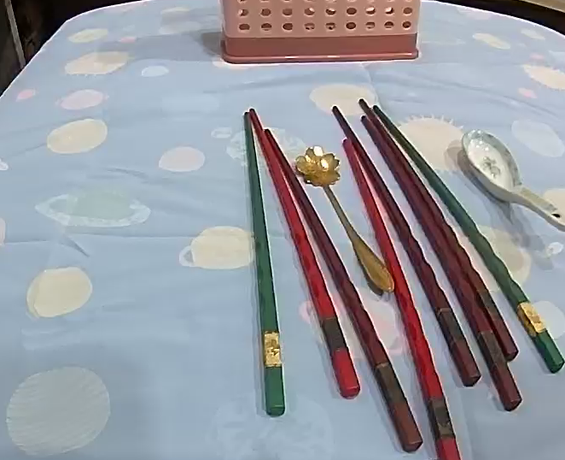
Which is nearer to the camera, would you say: the chopsticks located at x=400, y=279 or the cloth located at x=62, y=444?
The cloth, by the look of it.
What distance separates the china spoon located at x=505, y=170 from the camera?
34.1 centimetres from the camera.
What's the z-distance of the gold spoon located at x=339, y=212 from the camera?
About 30.3 centimetres from the camera.
So how much further back is the spot at x=259, y=94 than the spot at x=512, y=393, then?
Looks like 19.8 centimetres.
What is the depth value of the spot at x=158, y=63?
Roughly 45.9 centimetres from the viewpoint.
